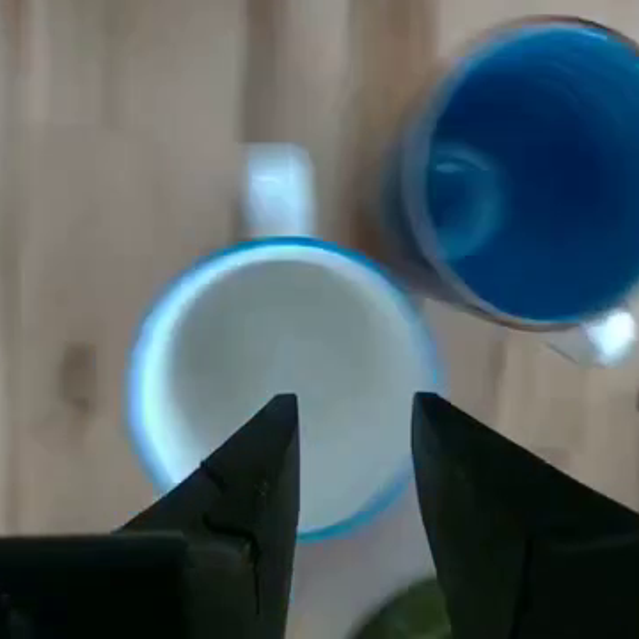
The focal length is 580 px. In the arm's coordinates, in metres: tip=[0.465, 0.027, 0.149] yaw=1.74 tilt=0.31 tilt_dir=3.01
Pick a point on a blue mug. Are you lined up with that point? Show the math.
Blue mug: pixel (544, 173)
Spot straight below the gripper: (319, 369)
Error right in the picture ≈ 0.095 m
Error up in the picture ≈ 0.071 m
Picture right, in the arm's axes = (cos(yaw), sin(yaw)) = (cos(1.74), sin(1.74)) = (-0.168, 0.986)
Picture up, in the arm's axes = (-sin(yaw), cos(yaw)) = (-0.986, -0.168)
Move = error right × picture right + error up × picture up = 0.095 × (-0.168, 0.986) + 0.071 × (-0.986, -0.168) = (-0.086, 0.082) m
New position = tip + move = (0.465, 0.027) + (-0.086, 0.082) = (0.379, 0.109) m
Distance to move = √((-0.086)² + 0.082²) = 0.119 m
Lined up (within 0.02 m)? 0.119 ≥ 0.02, so no
